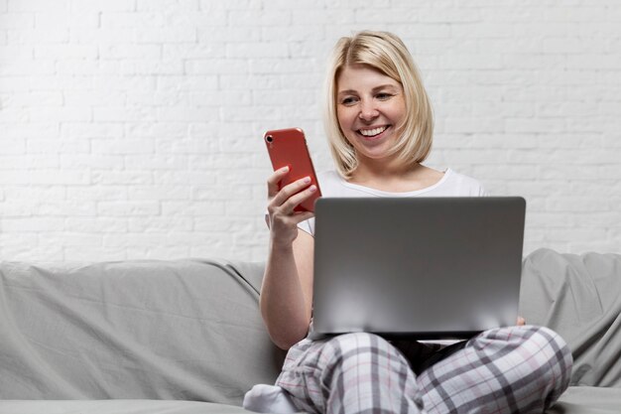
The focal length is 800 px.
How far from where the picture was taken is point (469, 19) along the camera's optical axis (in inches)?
138

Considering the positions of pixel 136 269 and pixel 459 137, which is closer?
pixel 136 269

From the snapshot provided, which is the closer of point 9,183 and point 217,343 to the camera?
point 217,343

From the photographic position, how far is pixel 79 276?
2031mm

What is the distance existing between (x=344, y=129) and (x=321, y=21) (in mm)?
1681

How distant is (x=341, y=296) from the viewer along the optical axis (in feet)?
4.54

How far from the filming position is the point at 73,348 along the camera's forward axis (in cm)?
193

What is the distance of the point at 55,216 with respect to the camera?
359cm

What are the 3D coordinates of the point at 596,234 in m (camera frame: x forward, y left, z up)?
(3.51, -1.25, -0.12)

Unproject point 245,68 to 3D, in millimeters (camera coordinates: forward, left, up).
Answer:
(3541, 287, 614)

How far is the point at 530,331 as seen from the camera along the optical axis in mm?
1433

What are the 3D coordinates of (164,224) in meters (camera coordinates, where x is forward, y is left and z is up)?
(3.57, 0.65, -0.08)

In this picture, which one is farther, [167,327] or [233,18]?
[233,18]

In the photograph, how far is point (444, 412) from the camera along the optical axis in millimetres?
1414

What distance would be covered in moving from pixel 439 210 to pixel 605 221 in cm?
241

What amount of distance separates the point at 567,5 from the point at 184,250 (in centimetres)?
200

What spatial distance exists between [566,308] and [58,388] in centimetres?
127

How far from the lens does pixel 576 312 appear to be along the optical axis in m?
2.06

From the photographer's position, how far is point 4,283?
2.01 m

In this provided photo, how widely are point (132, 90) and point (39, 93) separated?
42 centimetres

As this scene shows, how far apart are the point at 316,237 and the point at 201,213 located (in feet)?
7.42
